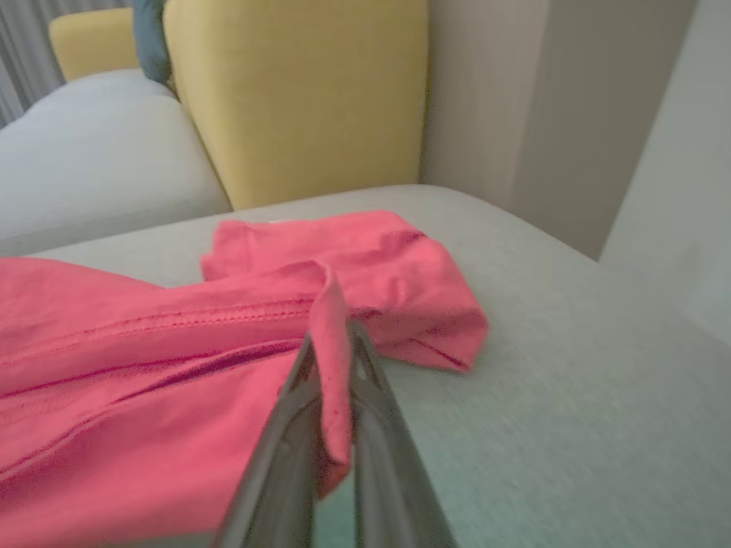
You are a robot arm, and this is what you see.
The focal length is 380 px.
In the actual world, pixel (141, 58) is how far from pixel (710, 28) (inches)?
72.3 in.

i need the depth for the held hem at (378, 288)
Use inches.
7.9 in.

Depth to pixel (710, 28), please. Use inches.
19.5 in.

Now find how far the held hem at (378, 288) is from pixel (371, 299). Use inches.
0.4 in.

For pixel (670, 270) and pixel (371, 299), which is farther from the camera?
Pixel (670, 270).

